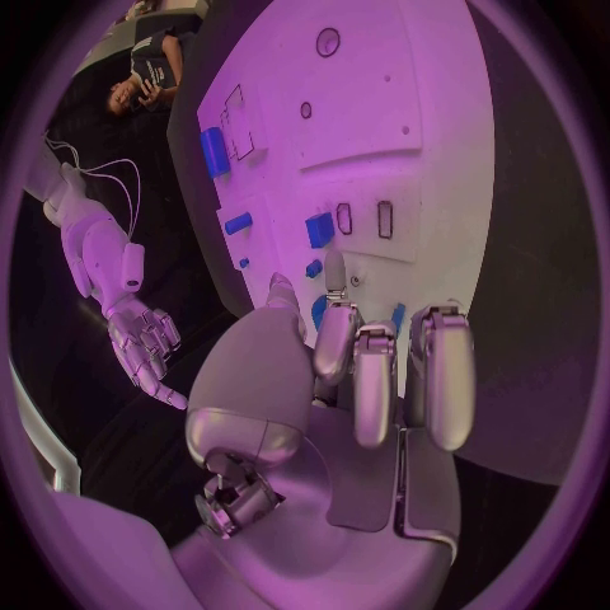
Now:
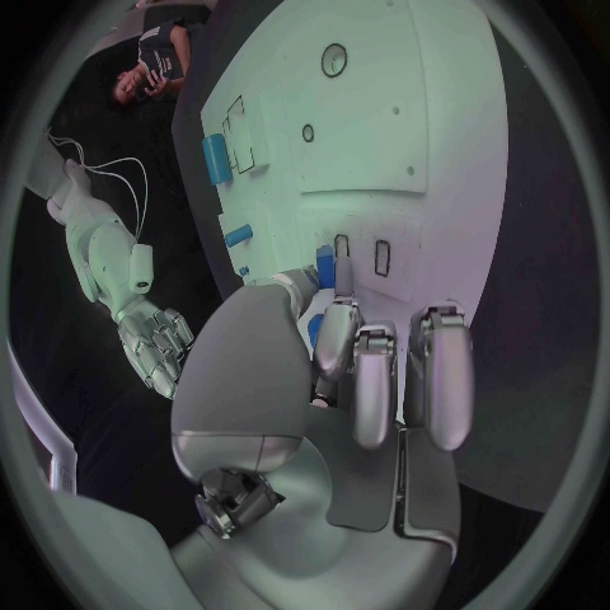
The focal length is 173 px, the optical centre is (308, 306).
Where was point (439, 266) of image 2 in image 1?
[441, 220]
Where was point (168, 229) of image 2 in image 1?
[165, 237]
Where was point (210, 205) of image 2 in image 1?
[207, 200]
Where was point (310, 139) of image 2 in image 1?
[308, 115]
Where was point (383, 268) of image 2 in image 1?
[386, 230]
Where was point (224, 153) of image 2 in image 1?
[222, 144]
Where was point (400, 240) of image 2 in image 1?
[402, 199]
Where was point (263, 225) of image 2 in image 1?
[263, 211]
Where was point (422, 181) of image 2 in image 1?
[417, 137]
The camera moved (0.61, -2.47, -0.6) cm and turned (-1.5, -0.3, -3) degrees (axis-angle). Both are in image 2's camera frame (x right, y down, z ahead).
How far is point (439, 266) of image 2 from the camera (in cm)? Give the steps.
Match in image 1: (441, 220)
Lens distortion: too large to triangulate
Depth by eye ≈ 10.4 cm
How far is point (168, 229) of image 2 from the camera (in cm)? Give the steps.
Match in image 1: (165, 237)
Lens distortion: too large to triangulate
Depth by eye ≈ 72.5 cm
